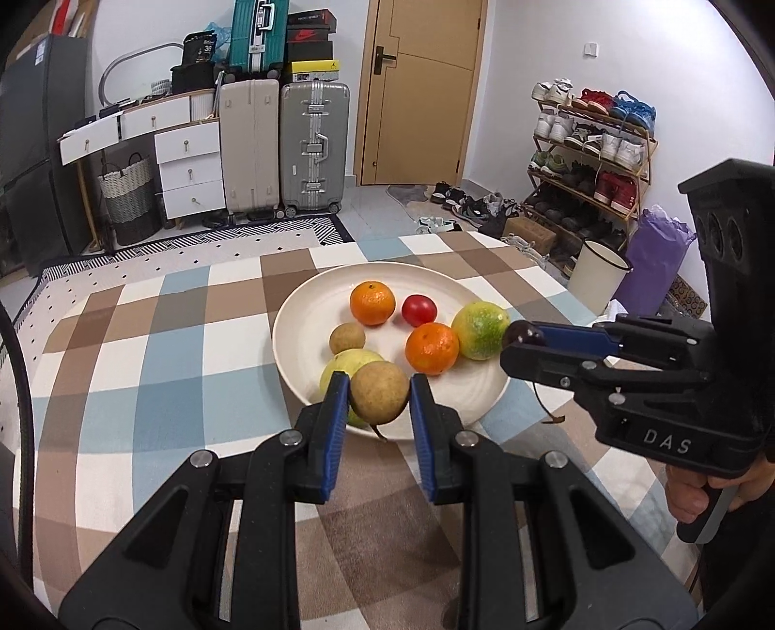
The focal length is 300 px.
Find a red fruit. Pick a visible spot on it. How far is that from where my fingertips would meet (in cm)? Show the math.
Where the fingertips would meet: pixel (378, 380), depth ≈ 13.1 cm
Red fruit: pixel (418, 309), depth ≈ 26.3 cm
Forward = object depth - fingertip depth = 26.3 - 13.1 = 13.2 cm
Right of the fingertips ≈ 3.5 cm
Down from the fingertips ≈ -2.9 cm
Straight-line distance = sqrt(forward^2 + right^2 + down^2) = sqrt(13.2^2 + 3.5^2 + (-2.9)^2) = 14.0 cm
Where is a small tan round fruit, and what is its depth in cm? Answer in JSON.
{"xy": [380, 384], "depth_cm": 11.0}
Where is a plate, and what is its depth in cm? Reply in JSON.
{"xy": [469, 388], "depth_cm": 22.6}
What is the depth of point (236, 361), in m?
0.227
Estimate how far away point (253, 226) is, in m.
1.416
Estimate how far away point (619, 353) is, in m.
0.130
